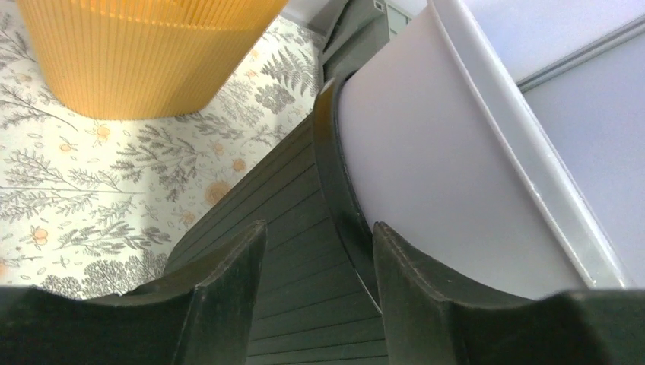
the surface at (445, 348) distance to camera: 6.4cm
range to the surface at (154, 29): 26.2cm
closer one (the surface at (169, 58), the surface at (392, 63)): the surface at (392, 63)
